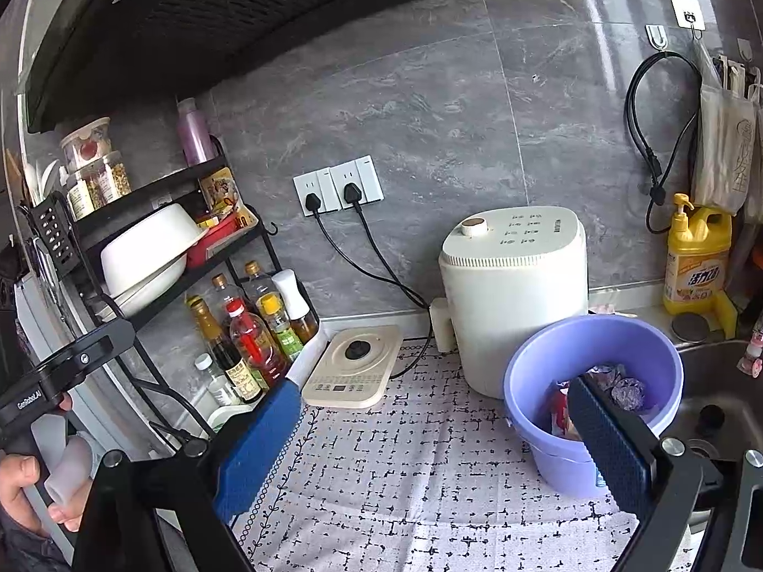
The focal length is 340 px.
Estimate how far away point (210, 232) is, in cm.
52.0
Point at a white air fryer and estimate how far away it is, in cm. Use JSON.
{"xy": [513, 266], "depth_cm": 38.7}
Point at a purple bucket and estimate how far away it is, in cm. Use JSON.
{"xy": [565, 349], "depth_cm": 40.0}
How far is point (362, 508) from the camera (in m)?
0.385
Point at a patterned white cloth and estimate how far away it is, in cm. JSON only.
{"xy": [412, 505], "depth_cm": 37.9}
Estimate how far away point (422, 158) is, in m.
0.568
